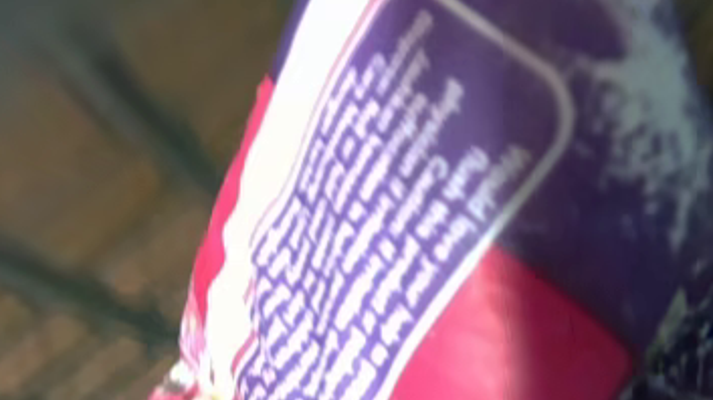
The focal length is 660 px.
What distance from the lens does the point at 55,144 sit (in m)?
0.109

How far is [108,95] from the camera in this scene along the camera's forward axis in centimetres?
10.8

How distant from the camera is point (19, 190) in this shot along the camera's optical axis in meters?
0.111

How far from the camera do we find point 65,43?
0.320 feet

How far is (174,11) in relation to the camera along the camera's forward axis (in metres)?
0.104

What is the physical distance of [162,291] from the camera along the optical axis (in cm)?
15.5

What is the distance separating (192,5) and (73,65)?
20mm

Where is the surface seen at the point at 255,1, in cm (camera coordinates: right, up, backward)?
(-1.6, 3.2, -11.1)

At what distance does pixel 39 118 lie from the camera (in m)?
0.104

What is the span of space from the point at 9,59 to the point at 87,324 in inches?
2.85

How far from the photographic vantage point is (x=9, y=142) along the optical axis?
0.341 ft

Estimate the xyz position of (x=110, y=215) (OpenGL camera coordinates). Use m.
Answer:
(-0.047, -0.003, -0.128)

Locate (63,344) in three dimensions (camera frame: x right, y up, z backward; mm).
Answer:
(-66, -33, -147)

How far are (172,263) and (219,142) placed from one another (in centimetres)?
3.6

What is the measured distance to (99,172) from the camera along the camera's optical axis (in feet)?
0.389
